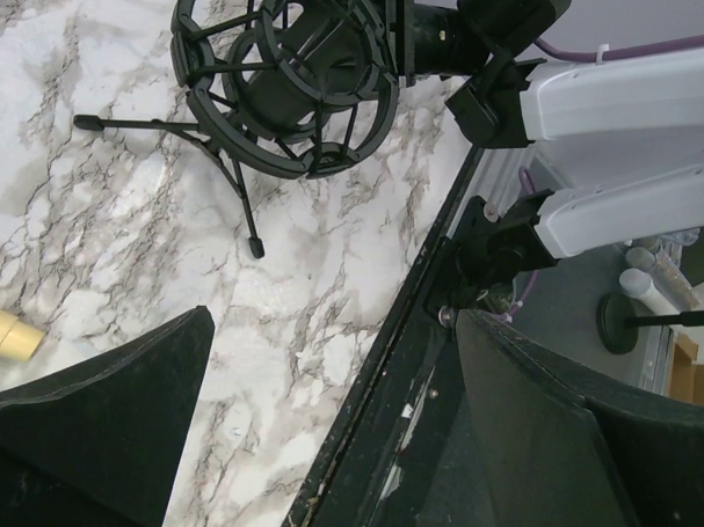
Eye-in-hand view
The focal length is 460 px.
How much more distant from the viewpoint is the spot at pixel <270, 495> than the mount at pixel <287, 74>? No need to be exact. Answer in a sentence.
Relative to the camera, the spot at pixel <270, 495> is deeper than the mount at pixel <287, 74> by 0.13 m.
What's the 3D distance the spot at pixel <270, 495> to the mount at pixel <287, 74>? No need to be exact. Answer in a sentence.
As the crow flies, the spot at pixel <270, 495> to the mount at pixel <287, 74> is 0.37 m.
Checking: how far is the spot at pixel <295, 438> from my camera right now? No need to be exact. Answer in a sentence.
From where the picture was taken, the spot at pixel <295, 438> is about 0.45 m away.
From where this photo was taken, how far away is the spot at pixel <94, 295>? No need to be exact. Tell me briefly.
The spot at pixel <94, 295> sits 0.38 m from the camera.
